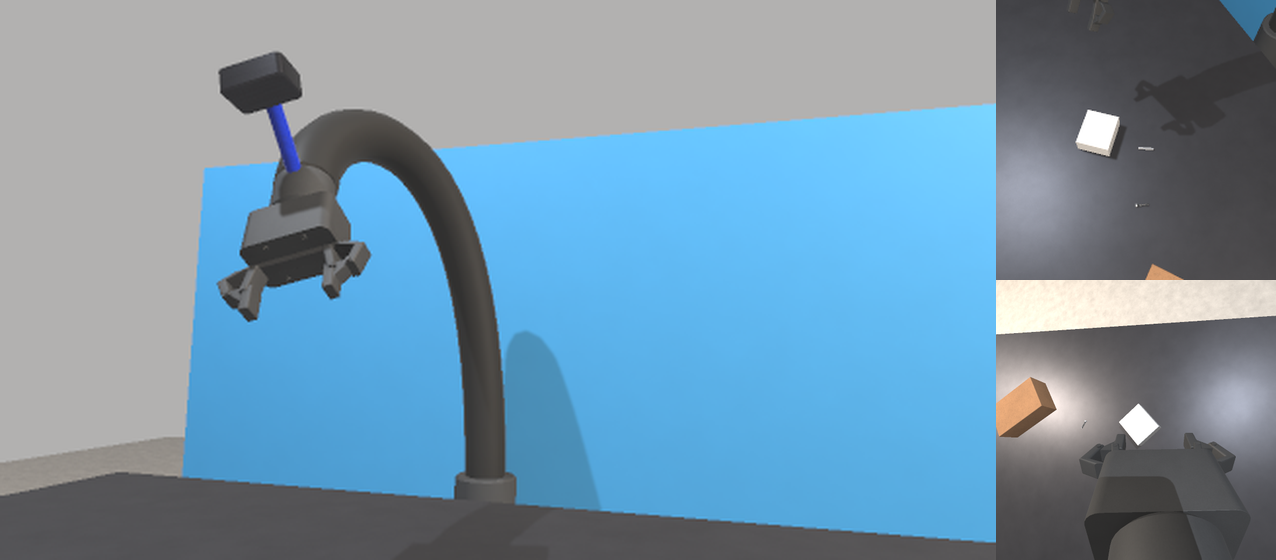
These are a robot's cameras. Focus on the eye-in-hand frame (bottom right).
Which of the spot at pixel (1001, 310) and the box at (1139, 424) is the camera farther from? Answer: spot at pixel (1001, 310)
Can you tell how far the spot at pixel (1015, 467) is from the camera (mm)? Roughly is fine. Number only. Answer: 535
Estimate the camera's range to the spot at pixel (1214, 307). Give it in mm. Roughly is fine. Number only. Answer: 1027
How far off is the spot at pixel (1236, 350) from whoever took this picture (mm)? Roughly is fine. Number only. Answer: 377
What depth would a depth sensor at the camera report for the spot at pixel (1142, 554) (mm)? Roughly is fine. Number only. Answer: 60
In this image, which is closer: the spot at pixel (1012, 450) or the spot at pixel (1096, 287)? Answer: spot at pixel (1012, 450)
Could you work out the distance between the spot at pixel (1001, 310) and the box at (1139, 424) (mm)? Roughly is fine. Number only. Answer: 2129
